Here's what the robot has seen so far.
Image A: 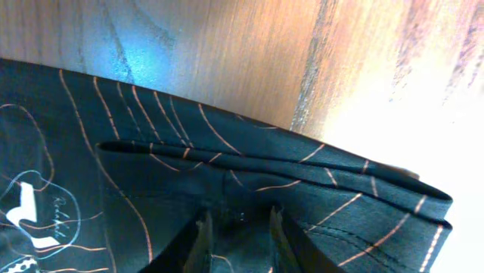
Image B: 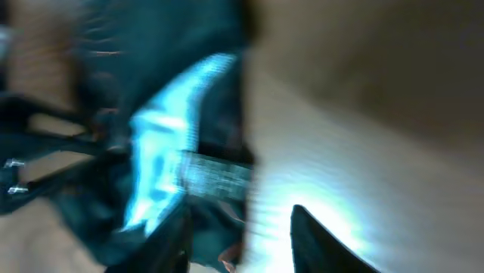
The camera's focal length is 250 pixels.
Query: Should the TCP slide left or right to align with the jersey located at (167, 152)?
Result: left
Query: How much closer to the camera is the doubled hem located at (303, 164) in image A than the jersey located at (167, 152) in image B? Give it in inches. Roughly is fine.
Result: 4 inches
